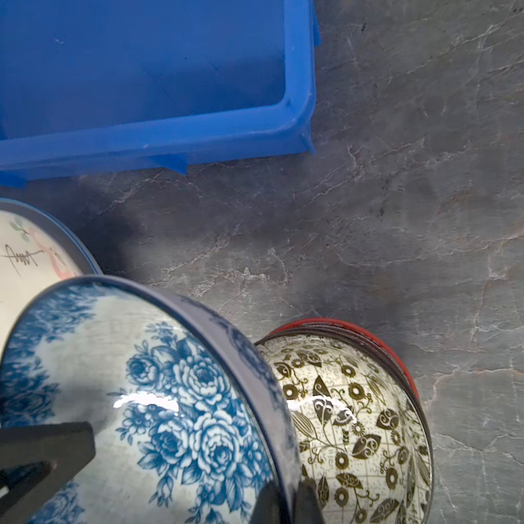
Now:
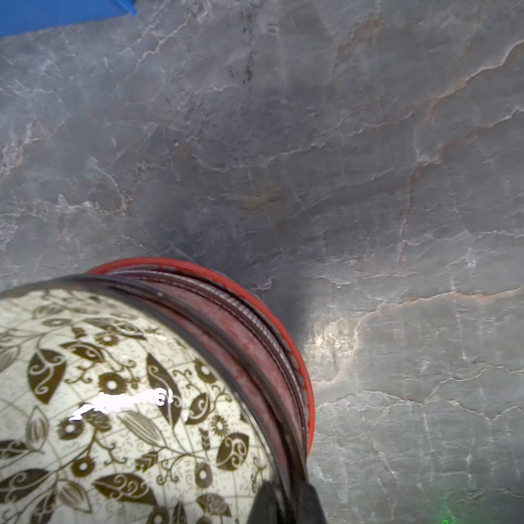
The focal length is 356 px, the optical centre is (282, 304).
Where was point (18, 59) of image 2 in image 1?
[241, 189]
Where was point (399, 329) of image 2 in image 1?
[468, 390]
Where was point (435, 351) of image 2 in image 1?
[495, 411]
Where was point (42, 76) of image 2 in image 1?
[253, 199]
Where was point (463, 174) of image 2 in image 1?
[522, 288]
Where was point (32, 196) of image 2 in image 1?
[228, 266]
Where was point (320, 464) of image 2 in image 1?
hidden
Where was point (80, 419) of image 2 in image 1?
hidden
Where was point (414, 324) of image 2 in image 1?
[480, 388]
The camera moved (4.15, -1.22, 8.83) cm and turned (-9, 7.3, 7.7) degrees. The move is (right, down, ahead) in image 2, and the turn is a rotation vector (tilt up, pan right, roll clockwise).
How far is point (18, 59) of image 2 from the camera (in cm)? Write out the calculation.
Match in image 1: (241, 189)
Lens distortion: small, but non-square pixels can throw off triangulation
Depth ~ 16.1 cm
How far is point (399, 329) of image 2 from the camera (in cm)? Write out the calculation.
Match in image 1: (468, 390)
Lens distortion: small, but non-square pixels can throw off triangulation
Depth ~ 18.5 cm
